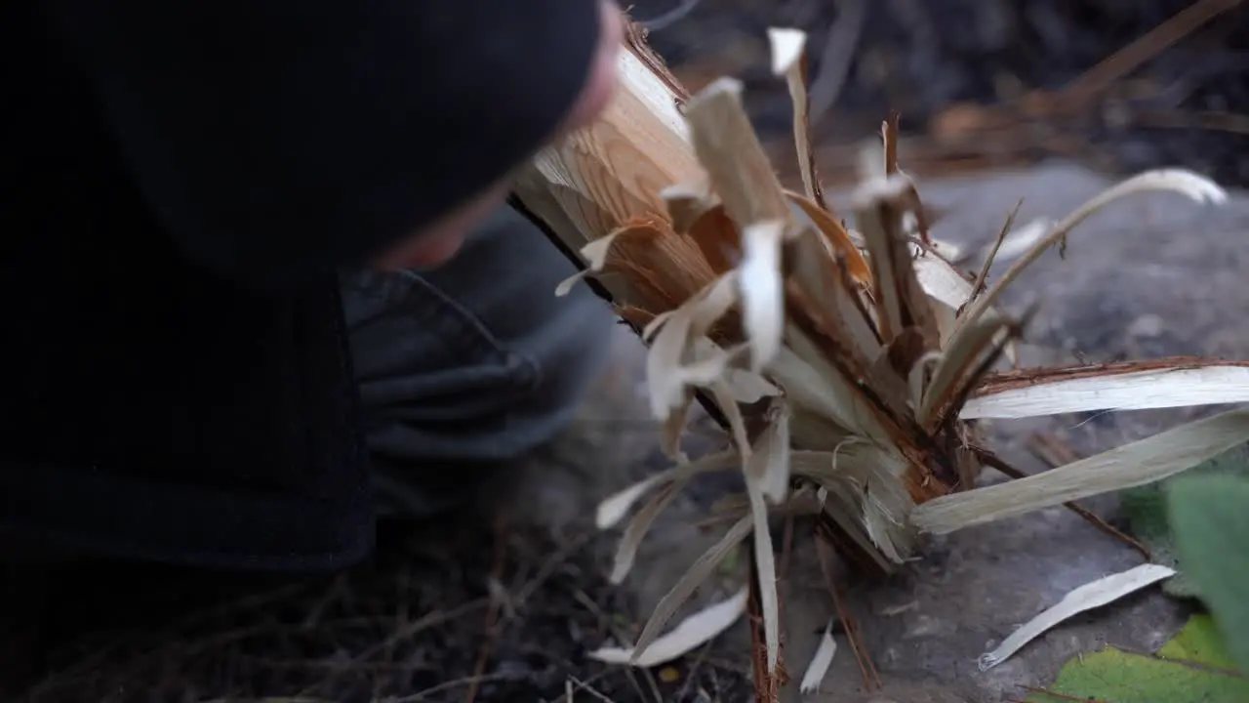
**Question:** How much more distant than the wooden stick @ [614, 158] is the blue jeans @ [469, 358]? Answer in a sentence.
**Answer:** Relative to the camera, the blue jeans @ [469, 358] is deeper than the wooden stick @ [614, 158] by 8.4 cm.

**Question:** How much more distant than the spot at pixel [360, 105] is the spot at pixel [2, 531]? Answer in a sentence.
**Answer:** Relative to the camera, the spot at pixel [2, 531] is deeper than the spot at pixel [360, 105] by 10.6 cm.

**Question:** What depth would a depth sensor at the camera report for the curled wood shaving @ [1077, 606]? Answer in a sentence.
**Answer:** The range from the camera to the curled wood shaving @ [1077, 606] is 40.9 cm.

**Question:** Estimate depth: the spot at pixel [1040, 388]. Answer in a sentence.
**Answer:** The spot at pixel [1040, 388] sits 41.4 cm from the camera.

**Question:** Say the depth of the spot at pixel [57, 177]. Answer in a sentence.
**Answer:** The distance between the lens and the spot at pixel [57, 177] is 38.1 cm.

**Question:** Quick check: how far is the blue jeans @ [469, 358] from the wooden stick @ [614, 158]? Answer in a sentence.
**Answer:** From the blue jeans @ [469, 358] to the wooden stick @ [614, 158] it is 10.6 cm.

